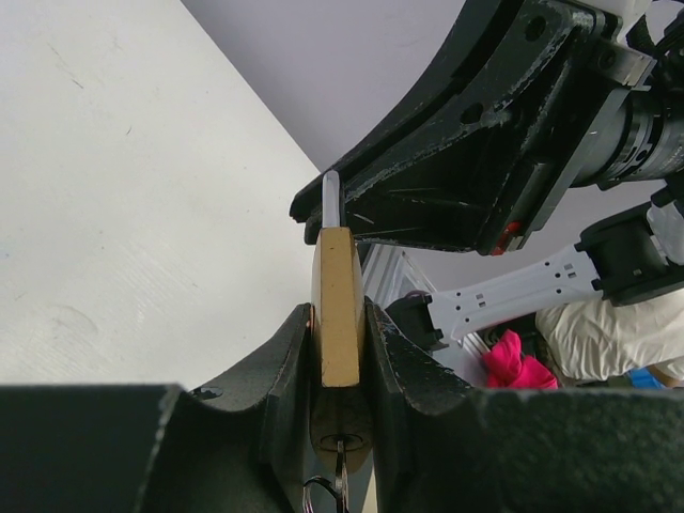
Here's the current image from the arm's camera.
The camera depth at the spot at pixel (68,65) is 46 cm.
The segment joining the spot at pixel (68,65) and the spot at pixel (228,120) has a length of 22 cm.
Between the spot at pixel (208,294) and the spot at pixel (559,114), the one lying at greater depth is the spot at pixel (208,294).
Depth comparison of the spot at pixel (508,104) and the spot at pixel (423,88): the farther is the spot at pixel (423,88).
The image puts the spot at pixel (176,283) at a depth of 45 cm.
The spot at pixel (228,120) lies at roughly 63 cm from the camera.
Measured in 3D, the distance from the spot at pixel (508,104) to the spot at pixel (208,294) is 40 cm.
